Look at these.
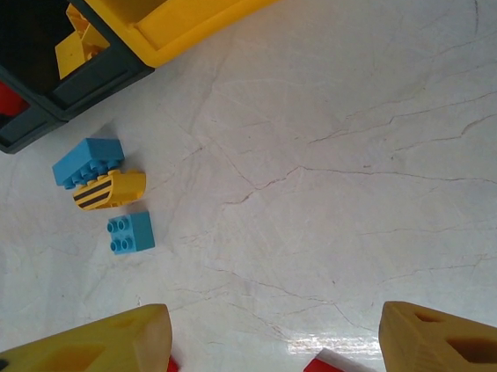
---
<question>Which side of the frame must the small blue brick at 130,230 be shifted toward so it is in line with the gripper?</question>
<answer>right</answer>
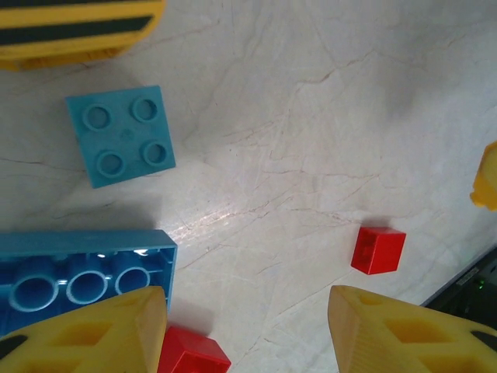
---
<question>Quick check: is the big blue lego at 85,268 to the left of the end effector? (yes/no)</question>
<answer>yes</answer>
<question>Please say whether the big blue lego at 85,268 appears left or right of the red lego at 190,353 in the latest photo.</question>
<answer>left</answer>
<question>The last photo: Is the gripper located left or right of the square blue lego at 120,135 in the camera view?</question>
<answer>right</answer>
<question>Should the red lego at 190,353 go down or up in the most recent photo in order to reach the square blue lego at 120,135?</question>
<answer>up</answer>
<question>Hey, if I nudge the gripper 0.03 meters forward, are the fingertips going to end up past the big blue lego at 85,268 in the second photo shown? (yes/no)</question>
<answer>yes</answer>
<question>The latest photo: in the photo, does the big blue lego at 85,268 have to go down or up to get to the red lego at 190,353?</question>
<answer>down</answer>
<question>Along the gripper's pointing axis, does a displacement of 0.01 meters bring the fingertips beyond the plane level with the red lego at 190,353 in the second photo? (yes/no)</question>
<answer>no</answer>
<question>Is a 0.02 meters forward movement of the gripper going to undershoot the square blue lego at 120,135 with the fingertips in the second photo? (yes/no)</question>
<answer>yes</answer>
